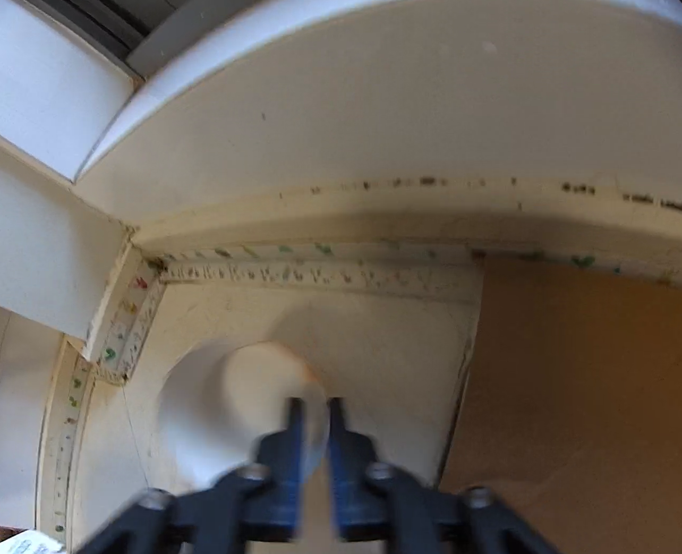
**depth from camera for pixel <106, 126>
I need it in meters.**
0.19 m.

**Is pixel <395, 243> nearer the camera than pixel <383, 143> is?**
No.

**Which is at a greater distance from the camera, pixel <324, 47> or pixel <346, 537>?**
Pixel <324, 47>.

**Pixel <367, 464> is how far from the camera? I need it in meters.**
0.08 m.

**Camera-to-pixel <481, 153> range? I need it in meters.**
0.10 m.

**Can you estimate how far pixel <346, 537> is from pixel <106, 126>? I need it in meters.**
0.30 m.

